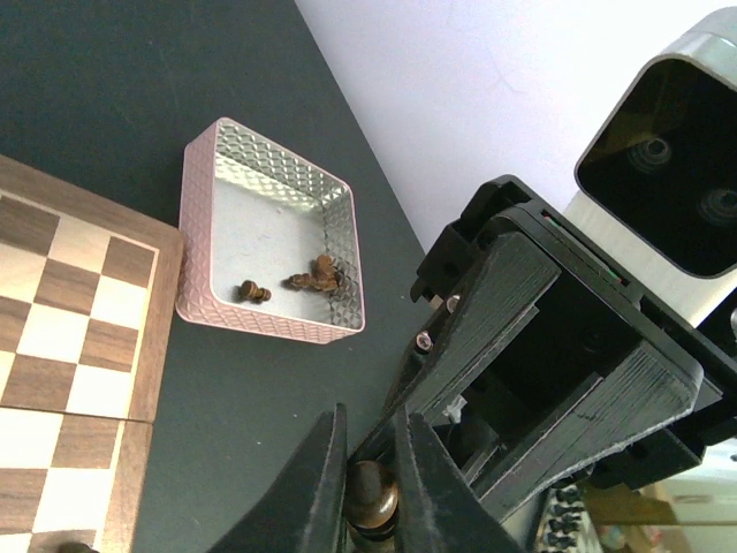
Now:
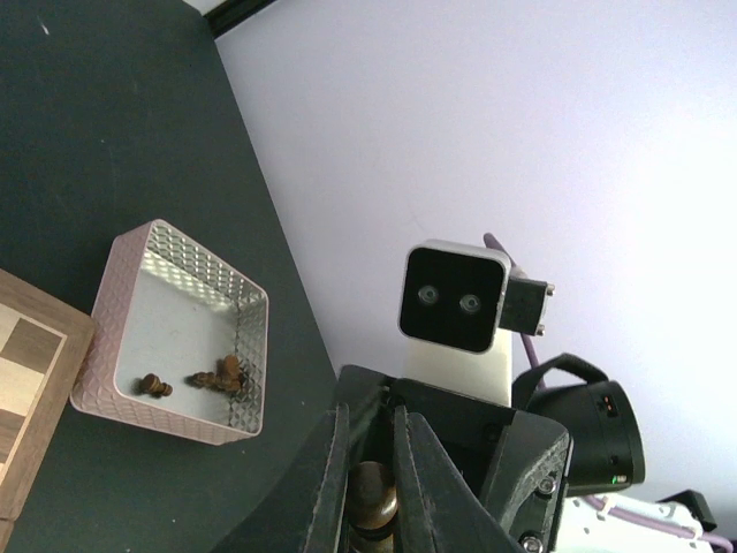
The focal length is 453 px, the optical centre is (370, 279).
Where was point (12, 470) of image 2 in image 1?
[138, 379]
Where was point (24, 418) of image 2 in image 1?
[138, 331]
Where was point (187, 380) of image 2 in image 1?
[283, 284]
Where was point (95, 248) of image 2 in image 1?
[168, 159]
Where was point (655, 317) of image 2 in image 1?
out of view
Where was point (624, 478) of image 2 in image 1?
moved
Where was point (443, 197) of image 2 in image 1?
[536, 45]
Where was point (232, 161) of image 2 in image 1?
[290, 49]
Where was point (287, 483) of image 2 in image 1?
on the gripper
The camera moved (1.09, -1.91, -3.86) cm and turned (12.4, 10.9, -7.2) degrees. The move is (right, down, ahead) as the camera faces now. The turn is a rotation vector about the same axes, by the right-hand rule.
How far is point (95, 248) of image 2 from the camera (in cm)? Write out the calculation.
Same point in image 1: (168, 159)
Lens distortion: small
Corrected for the turn = (168, 159) rotated by (-12.4, -10.9, 7.2) degrees = (77, 221)
Disparity in y = 221 - 248 = -27 px
Pixels from centre = 221 - 279 = -58 px
Depth = (focal length * move down - pixels from centre * move ahead) / disparity = (453 * (-1.91) - (-58) * (-3.86)) / (-27) = (-865.23 - 223.88) / (-27) = -1089.11 / (-27) = 40.3 cm
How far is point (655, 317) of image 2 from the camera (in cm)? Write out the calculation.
Same point in image 1: out of view, so can't triangulate
Estimated depth ≈ 61.4 cm
